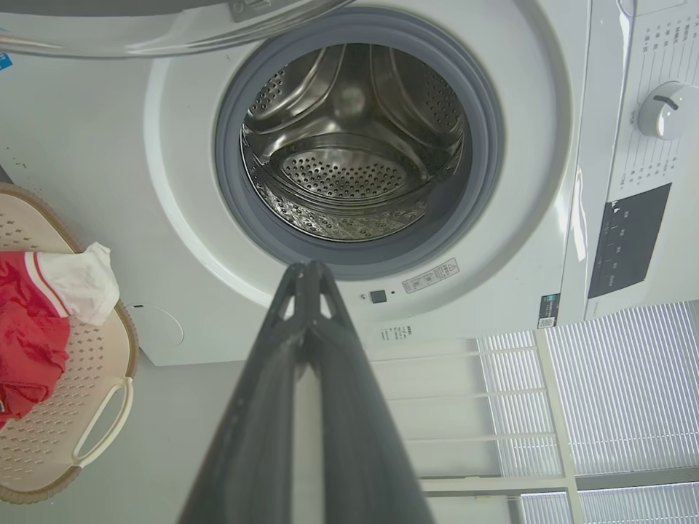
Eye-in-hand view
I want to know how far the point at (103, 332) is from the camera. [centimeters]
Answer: 46.9
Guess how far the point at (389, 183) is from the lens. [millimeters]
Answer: 882
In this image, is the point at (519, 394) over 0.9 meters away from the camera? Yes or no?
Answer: yes
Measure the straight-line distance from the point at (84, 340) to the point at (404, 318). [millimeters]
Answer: 467
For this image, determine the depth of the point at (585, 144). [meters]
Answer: 0.411
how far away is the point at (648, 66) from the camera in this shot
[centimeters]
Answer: 36.9
